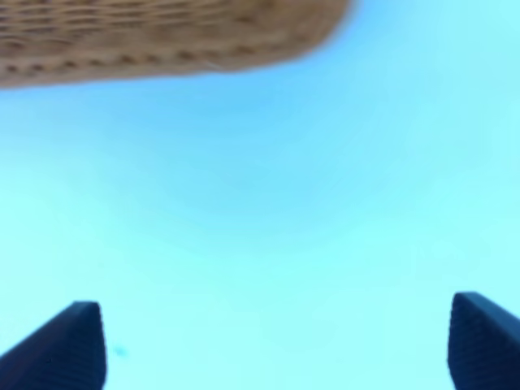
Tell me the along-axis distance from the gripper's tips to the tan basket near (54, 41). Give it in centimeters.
19.1 centimeters
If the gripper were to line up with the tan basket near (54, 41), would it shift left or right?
left
